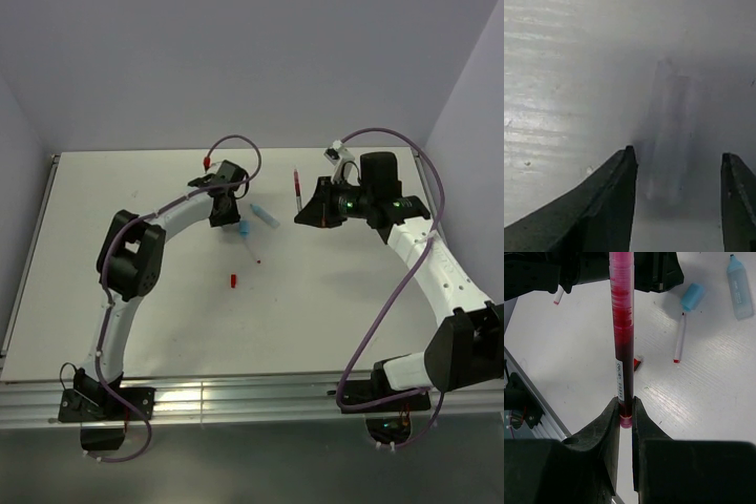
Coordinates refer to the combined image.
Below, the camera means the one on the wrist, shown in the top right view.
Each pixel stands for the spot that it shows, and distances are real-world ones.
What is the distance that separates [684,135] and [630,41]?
0.113 feet

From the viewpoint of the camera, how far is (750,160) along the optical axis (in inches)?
6.07

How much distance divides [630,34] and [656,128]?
0.031 meters

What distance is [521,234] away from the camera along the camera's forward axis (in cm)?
8.7

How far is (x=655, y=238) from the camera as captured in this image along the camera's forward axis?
0.542 feet

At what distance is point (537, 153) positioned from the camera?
0.511ft

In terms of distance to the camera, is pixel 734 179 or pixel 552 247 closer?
pixel 552 247

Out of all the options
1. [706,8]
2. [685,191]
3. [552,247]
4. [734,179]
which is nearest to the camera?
[552,247]

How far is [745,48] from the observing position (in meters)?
0.142

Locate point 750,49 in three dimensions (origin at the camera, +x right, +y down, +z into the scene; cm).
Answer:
(3.7, -2.3, 14.2)

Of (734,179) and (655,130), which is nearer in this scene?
(734,179)

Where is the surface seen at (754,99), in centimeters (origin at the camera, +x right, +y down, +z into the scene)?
(3.9, -0.8, 14.7)

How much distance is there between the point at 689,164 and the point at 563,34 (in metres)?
0.057

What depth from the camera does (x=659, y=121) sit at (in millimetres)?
151

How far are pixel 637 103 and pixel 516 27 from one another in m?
0.042

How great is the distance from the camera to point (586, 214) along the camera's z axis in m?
0.096

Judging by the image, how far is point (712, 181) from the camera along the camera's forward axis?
0.517ft
